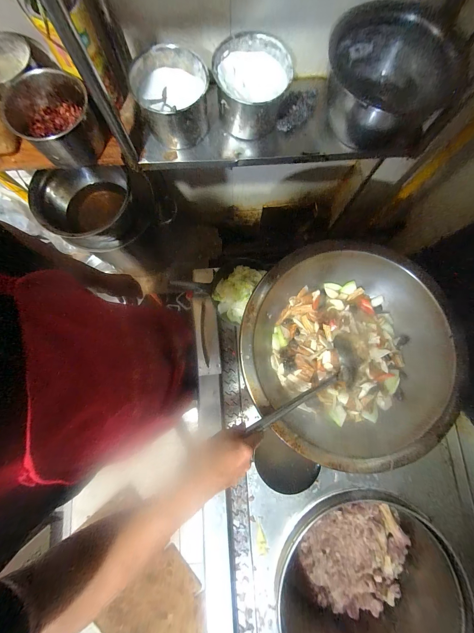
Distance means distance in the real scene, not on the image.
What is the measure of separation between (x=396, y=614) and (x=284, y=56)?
5.231 feet

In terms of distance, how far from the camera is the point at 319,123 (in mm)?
659

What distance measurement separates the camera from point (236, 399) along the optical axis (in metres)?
0.765

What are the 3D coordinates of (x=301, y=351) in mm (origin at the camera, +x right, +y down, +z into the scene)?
(173, 92, 647)

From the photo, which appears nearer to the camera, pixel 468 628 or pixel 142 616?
pixel 468 628

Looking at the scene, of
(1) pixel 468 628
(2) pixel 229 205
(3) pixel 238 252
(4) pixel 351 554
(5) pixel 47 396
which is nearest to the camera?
(5) pixel 47 396

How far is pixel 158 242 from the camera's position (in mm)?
1046

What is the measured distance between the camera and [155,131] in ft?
1.926

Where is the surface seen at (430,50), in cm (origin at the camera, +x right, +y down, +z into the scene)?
(44.8, -61.4, 54.0)

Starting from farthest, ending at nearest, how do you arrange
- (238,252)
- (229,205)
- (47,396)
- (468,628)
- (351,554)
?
(238,252)
(229,205)
(351,554)
(468,628)
(47,396)

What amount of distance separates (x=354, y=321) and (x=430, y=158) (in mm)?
635

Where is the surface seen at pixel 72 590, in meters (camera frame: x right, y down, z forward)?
(-0.187, 0.309, 0.287)

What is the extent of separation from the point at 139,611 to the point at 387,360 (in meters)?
1.698

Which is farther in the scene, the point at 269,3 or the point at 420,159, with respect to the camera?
the point at 420,159

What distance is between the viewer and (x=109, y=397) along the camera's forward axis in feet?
1.906

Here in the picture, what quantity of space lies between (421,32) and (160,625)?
234.5 cm

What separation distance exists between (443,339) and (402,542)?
2.373 feet

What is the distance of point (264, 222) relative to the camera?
4.357 feet

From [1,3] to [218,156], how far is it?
0.487m

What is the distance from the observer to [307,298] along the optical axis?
674mm

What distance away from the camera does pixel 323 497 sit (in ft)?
2.350

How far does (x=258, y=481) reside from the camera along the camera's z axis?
71.4 centimetres

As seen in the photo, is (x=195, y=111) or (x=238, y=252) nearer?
(x=195, y=111)
